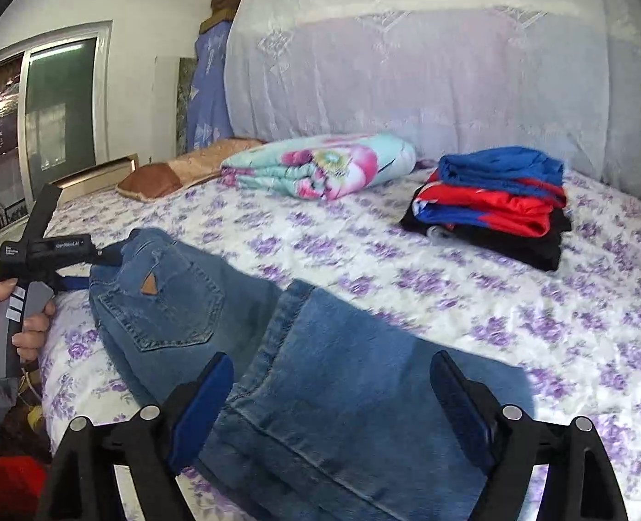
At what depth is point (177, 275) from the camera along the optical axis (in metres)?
0.26

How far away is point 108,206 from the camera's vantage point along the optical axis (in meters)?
0.69

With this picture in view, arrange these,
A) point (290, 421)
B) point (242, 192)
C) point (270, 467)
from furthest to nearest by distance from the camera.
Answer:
point (242, 192) > point (290, 421) > point (270, 467)

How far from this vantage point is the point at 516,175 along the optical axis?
0.35 metres

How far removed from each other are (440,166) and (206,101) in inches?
59.56

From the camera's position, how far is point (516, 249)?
359 millimetres

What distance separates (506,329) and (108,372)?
15.20 inches

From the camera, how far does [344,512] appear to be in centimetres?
8.0

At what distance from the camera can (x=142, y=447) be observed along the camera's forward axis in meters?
0.05

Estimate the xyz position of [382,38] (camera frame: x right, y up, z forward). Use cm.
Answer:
(19.2, 74.2, 70.8)

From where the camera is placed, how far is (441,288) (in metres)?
0.31

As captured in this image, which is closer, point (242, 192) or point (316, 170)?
point (316, 170)

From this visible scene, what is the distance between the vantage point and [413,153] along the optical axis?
81.0 centimetres

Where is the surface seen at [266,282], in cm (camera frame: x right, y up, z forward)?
(-5.2, -2.1, 26.8)

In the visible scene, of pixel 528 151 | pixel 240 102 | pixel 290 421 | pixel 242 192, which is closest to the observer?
pixel 290 421

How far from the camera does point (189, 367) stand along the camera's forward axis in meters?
0.18

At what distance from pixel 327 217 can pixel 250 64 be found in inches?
38.98

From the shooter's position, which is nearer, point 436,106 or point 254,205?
point 254,205

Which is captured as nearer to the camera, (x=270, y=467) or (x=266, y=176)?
(x=270, y=467)

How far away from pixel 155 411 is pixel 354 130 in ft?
3.31

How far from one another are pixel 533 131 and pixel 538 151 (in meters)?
0.28

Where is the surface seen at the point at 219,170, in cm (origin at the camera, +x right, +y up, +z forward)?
(-33.4, 29.9, 86.4)

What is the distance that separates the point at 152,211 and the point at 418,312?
0.62m
